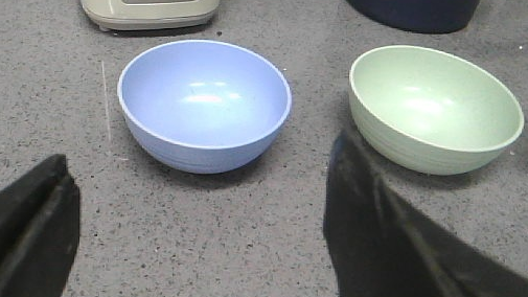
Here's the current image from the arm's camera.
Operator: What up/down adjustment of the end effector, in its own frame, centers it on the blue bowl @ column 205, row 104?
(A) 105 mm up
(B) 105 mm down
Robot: B
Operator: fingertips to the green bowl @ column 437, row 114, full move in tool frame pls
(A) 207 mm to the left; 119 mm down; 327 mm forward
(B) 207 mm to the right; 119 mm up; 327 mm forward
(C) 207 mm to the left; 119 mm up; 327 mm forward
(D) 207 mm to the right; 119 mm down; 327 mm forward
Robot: D
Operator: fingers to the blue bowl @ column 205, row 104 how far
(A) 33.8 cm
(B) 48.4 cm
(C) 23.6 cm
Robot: A
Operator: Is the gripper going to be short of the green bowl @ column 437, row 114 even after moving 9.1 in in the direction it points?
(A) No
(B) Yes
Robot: B
